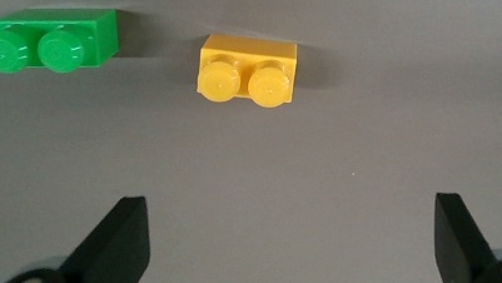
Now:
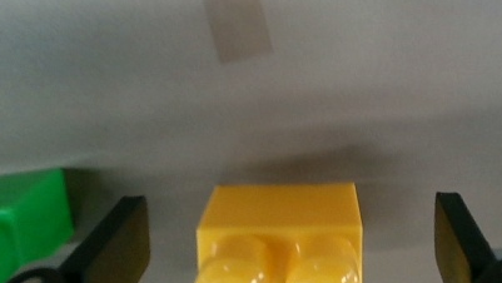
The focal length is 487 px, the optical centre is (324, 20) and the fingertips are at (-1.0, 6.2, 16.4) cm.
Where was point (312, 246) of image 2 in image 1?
[266, 64]
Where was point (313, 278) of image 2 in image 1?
[264, 78]
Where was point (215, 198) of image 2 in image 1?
[212, 37]
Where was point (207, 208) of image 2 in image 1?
[206, 41]
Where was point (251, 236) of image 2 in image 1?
[232, 56]
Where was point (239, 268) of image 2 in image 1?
[224, 67]
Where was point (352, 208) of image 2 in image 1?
[292, 52]
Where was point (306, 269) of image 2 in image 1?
[261, 74]
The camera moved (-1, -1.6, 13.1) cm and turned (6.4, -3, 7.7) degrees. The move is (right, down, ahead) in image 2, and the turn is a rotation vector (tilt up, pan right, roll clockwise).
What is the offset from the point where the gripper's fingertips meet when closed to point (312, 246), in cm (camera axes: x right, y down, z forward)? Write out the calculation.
Same point in image 1: (266, 64)
Lens distortion: small
Corrected for the turn = (266, 64) rotated by (-6.4, 3, -7.7) degrees = (301, 125)
Disparity in y = 125 - 246 = -121 px
Pixels from centre = 125 - 20 = 105 px
Depth = (focal length * move down - pixels from centre * move ahead) / disparity = (487 * (-1.6) - 105 * 13.1) / (-121) = (-779.2 - 1375.5) / (-121) = -2154.7 / (-121) = 17.8 cm
Right of the camera = (x - centre x) * depth / focal length = (312 - 324) * 17.8 / 487 = -0.4 cm
Down from the camera = (y - centre y) * depth / focal length = (246 - 20) * 17.8 / 487 = 8.3 cm
Offset = (right, down, depth) - fingertips = (-0.4, 8.3, 17.8) - (-1.0, 6.2, 16.4) = (0.6, 2.1, 1.4) cm
Between the fingers? no
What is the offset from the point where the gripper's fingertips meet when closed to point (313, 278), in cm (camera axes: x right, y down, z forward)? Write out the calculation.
Same point in image 1: (264, 78)
Lens distortion: small
Corrected for the turn = (264, 78) rotated by (-6.4, 3, -7.7) degrees = (301, 140)
Disparity in y = 140 - 278 = -138 px
Pixels from centre = 140 - 20 = 120 px
Depth = (focal length * move down - pixels from centre * move ahead) / disparity = (487 * (-1.6) - 120 * 13.1) / (-138) = (-779.2 - 1572) / (-138) = -2351.2 / (-138) = 17.0 cm
Right of the camera = (x - centre x) * depth / focal length = (313 - 324) * 17.0 / 487 = -0.4 cm
Down from the camera = (y - centre y) * depth / focal length = (278 - 20) * 17.0 / 487 = 9.0 cm
Offset = (right, down, depth) - fingertips = (-0.4, 9.0, 17.0) - (-1.0, 6.2, 16.4) = (0.6, 2.8, 0.6) cm
Between the fingers? no
